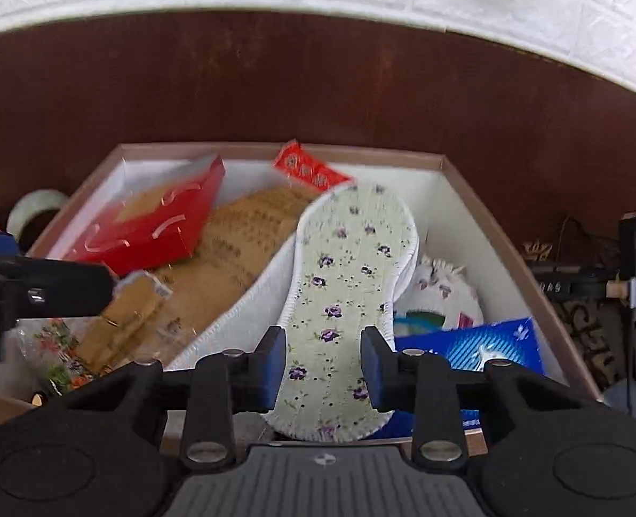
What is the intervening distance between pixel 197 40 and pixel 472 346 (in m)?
0.304

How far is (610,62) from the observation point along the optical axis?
1.076ft

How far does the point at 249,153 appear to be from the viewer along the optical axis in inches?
13.12

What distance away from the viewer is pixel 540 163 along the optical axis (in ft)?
1.178

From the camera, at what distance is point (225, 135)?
33.3cm

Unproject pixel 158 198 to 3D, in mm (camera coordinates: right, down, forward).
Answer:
(-114, -42, 267)

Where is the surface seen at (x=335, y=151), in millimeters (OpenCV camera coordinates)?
(15, -92, 336)

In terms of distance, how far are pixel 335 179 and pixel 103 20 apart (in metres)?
0.252

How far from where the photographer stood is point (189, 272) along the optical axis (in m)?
0.218

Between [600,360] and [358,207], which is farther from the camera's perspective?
[600,360]

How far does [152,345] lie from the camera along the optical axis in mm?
182

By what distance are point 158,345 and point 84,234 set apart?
0.124 metres

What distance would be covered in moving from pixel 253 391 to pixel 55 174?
0.375 m

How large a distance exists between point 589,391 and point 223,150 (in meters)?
0.318

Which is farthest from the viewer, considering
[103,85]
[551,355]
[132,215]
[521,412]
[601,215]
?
[601,215]

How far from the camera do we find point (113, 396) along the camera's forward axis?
75mm

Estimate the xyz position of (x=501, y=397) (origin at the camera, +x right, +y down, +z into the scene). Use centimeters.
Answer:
(3.7, 2.9, 7.2)

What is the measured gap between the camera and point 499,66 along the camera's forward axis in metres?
0.307

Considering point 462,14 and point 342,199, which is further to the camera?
point 462,14

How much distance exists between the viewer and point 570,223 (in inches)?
15.69

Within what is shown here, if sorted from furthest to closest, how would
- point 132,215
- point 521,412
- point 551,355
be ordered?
point 132,215, point 551,355, point 521,412

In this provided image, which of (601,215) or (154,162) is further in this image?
(601,215)

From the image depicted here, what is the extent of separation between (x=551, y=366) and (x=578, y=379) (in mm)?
22
